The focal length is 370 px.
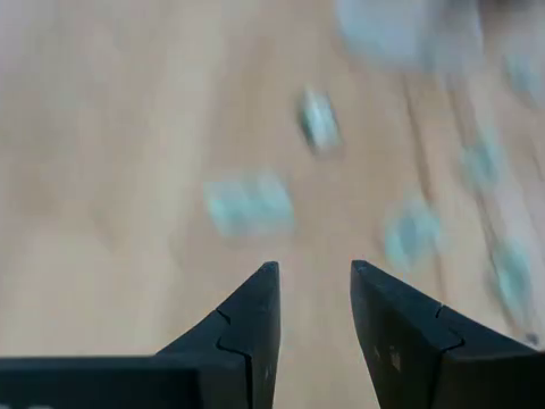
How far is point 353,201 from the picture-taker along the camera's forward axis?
27.8cm

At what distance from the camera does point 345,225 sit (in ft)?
0.879

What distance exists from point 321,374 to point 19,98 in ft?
0.976

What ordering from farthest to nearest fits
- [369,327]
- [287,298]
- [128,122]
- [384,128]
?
[384,128] → [128,122] → [287,298] → [369,327]

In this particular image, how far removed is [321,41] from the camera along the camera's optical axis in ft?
1.196

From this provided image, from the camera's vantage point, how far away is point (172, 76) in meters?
0.316

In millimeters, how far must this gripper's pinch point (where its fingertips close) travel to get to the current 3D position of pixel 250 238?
147

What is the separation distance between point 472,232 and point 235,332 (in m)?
0.267

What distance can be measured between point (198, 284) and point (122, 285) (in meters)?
0.046

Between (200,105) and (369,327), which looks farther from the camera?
(200,105)

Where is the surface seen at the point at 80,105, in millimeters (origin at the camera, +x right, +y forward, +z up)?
(-151, 289, 78)

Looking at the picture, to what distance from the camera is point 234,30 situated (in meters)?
0.357

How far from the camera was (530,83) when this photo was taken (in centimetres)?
37.6

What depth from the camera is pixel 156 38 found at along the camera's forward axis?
0.337 metres

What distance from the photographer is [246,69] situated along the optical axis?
1.090 feet

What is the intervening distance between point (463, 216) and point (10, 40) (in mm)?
400

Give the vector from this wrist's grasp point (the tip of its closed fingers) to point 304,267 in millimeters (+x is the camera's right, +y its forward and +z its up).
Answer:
(10, 140, -23)

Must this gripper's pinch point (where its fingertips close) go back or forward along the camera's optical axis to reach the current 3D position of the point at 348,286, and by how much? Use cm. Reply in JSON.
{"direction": "forward", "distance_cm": 13.7}

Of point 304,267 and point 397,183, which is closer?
point 304,267

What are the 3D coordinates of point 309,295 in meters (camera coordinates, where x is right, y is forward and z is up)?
(0.024, 0.240, -0.060)

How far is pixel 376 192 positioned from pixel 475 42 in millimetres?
247

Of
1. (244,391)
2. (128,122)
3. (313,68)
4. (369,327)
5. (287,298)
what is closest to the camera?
(244,391)

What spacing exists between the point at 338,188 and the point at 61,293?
0.200 meters

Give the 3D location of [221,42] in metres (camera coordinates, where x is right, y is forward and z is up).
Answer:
(-0.047, 0.346, 0.152)

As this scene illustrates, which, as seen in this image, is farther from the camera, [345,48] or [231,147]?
[345,48]

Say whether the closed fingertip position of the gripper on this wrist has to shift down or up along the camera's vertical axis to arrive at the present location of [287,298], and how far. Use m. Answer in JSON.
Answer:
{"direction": "down", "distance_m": 0.040}

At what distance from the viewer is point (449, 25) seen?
1.317 ft
